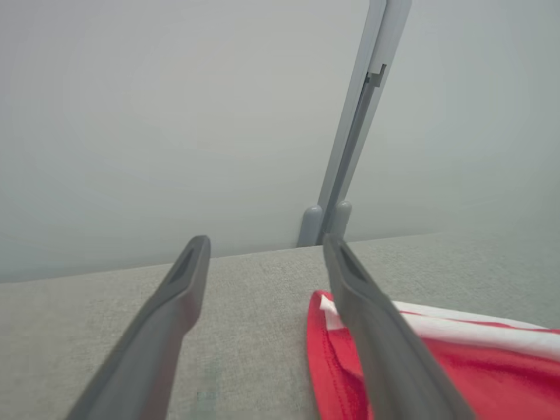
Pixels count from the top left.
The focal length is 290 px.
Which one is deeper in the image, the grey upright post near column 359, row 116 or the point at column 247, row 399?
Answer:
The more distant is the grey upright post near column 359, row 116.
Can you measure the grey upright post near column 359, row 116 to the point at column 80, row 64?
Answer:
Straight line: 0.435 metres.
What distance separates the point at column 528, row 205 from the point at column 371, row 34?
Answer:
That's roughly 0.856 metres.
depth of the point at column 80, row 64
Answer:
Maybe 0.338 metres.
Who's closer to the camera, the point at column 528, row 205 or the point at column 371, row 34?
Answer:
The point at column 371, row 34.
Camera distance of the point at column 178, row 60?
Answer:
Approximately 0.377 metres.
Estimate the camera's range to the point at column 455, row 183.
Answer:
Somewhere near 0.737 metres.
